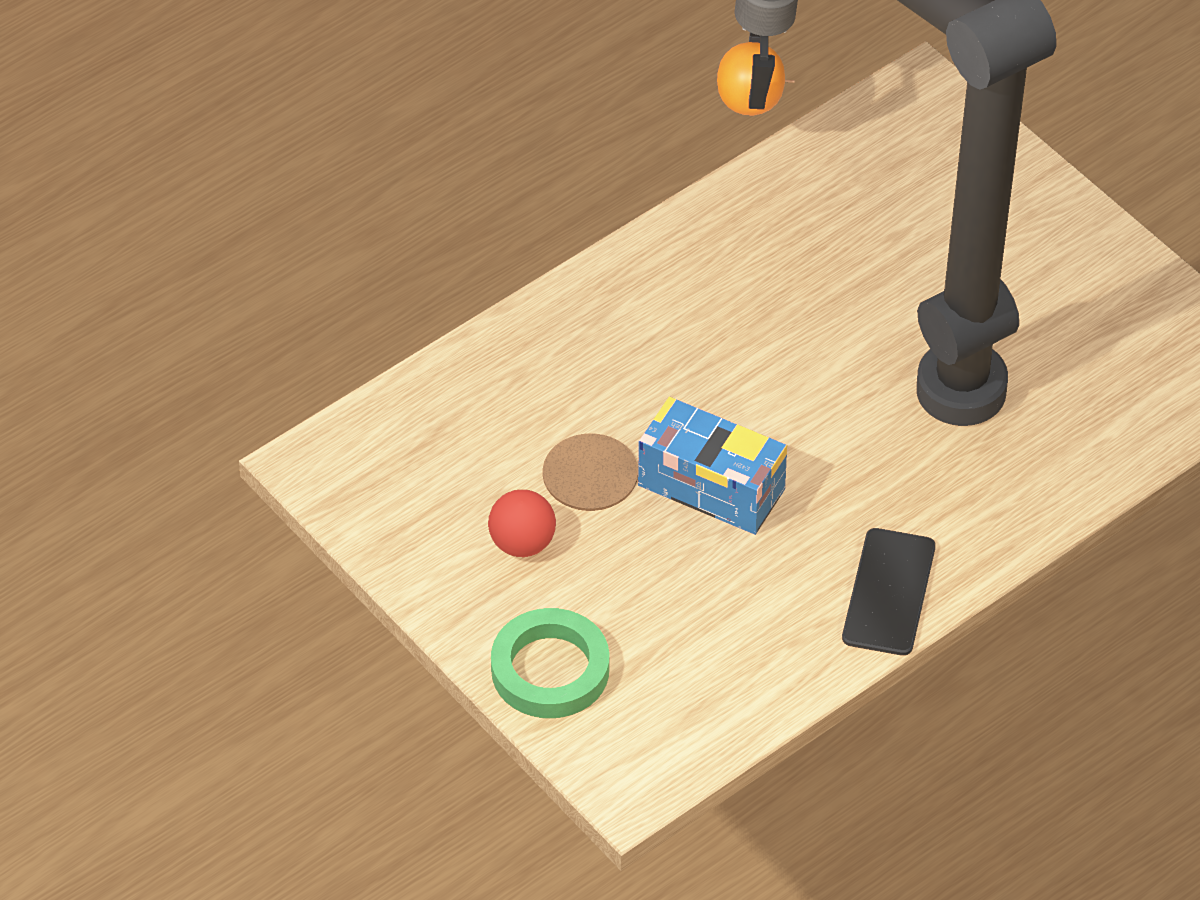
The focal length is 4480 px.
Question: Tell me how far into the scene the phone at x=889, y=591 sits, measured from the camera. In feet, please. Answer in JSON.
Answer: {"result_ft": 14.4}

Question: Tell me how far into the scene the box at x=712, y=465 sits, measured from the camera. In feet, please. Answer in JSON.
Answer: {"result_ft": 14.4}

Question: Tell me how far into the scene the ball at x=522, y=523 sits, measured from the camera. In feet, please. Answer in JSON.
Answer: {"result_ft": 14.3}

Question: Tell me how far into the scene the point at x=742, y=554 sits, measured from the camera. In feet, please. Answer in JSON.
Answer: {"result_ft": 14.5}

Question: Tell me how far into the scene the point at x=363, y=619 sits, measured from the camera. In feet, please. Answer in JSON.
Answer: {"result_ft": 18.0}

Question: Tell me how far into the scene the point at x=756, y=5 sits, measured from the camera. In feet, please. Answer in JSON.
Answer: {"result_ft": 14.8}

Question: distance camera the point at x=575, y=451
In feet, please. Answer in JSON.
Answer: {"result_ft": 14.7}

